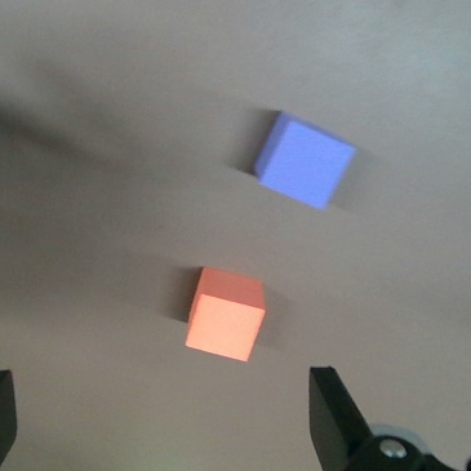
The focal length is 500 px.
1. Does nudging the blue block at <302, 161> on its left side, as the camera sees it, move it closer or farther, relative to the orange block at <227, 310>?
farther
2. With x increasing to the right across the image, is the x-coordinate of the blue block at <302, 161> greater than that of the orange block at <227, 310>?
yes
